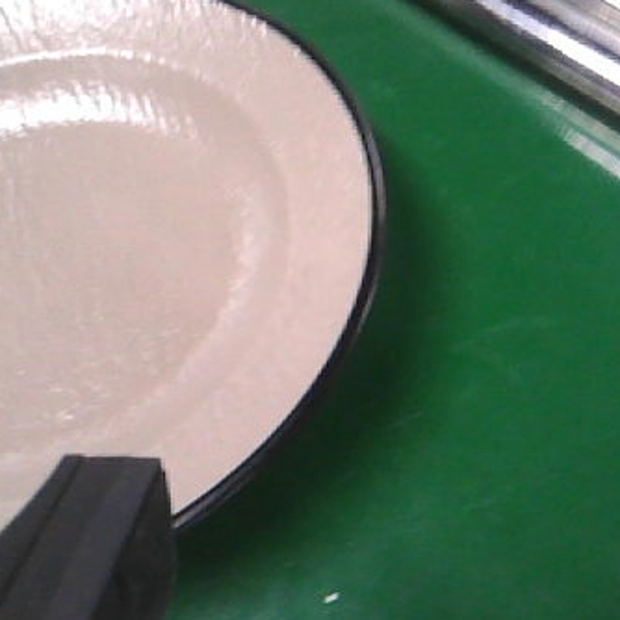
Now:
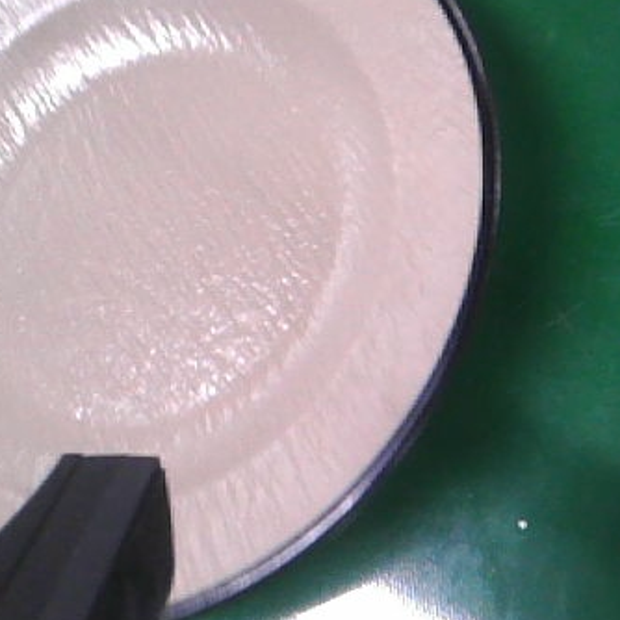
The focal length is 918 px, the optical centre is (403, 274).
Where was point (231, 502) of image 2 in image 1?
hidden
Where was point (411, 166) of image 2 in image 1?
[305, 255]
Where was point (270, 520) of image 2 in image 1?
hidden
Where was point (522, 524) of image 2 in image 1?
[332, 596]
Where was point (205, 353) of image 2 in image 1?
[71, 383]
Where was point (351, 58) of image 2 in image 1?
[274, 161]
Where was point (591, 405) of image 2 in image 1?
[414, 499]
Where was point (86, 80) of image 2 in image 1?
[25, 129]
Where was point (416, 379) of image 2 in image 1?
[269, 427]
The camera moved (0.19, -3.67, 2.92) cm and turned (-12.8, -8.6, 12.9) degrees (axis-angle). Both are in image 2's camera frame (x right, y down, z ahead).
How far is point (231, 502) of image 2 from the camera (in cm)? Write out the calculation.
Same point in image 1: hidden, so can't triangulate
Estimated depth ≈ 23.2 cm
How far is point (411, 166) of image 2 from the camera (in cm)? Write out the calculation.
Same point in image 1: (305, 255)
Lens distortion: small
Without the rotation = (305, 255) rotated by (12.8, 8.6, -12.9) degrees = (416, 55)
Shift in y = 55 - 166 = -111 px
Pixels from centre = 55 - 274 = -219 px
Depth = (focal length × move down - pixels from centre × move ahead) / shift = (918 × (-3.67) - (-219) × 2.92) / (-111) = (-3369.06 - (-639.48)) / (-111) = -2729.58 / (-111) = 24.6 cm
